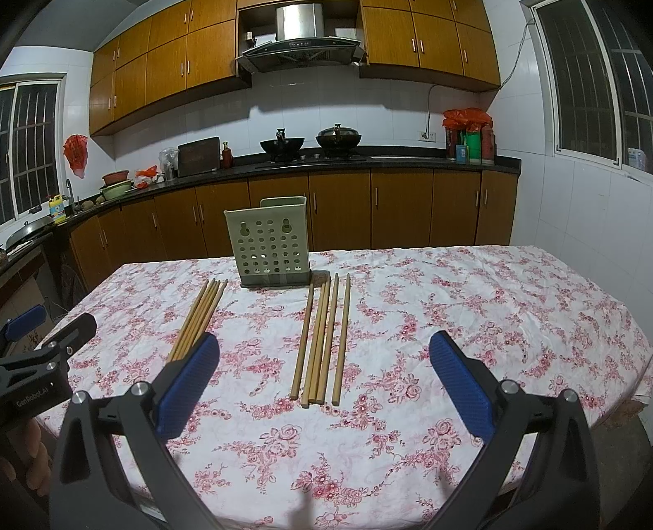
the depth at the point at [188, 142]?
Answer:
Its depth is about 1.83 meters.
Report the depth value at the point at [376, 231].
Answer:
Roughly 1.63 meters.
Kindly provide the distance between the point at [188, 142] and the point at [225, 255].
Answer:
About 1.16 meters apart.
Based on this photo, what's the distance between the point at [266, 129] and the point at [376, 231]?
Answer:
They're about 1.22 meters apart.
